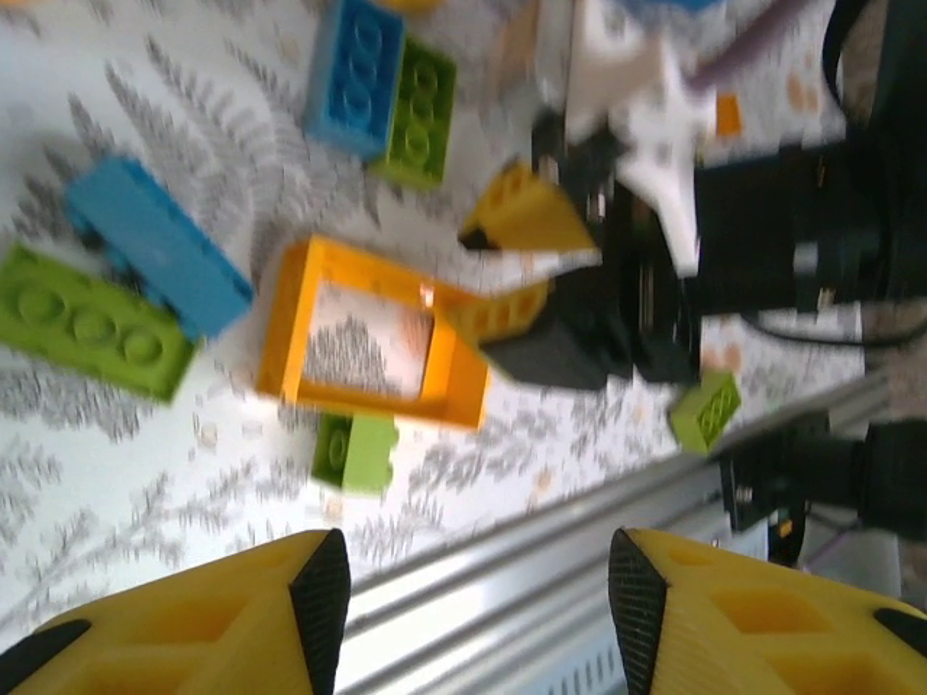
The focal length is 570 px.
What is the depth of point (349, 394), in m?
0.25
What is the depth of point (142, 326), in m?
0.20
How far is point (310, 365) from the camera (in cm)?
24.8
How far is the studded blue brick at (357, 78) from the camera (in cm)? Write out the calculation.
Actual size ≈ 3.7 cm
Edge pixels: (310, 71), (396, 85)
Size in the image = √((396 - 310)² + (85 - 71)²) = 87 px
Distance = focal length · actual size / size in the image = 570 · 3.7 / 87 = 24.2 cm
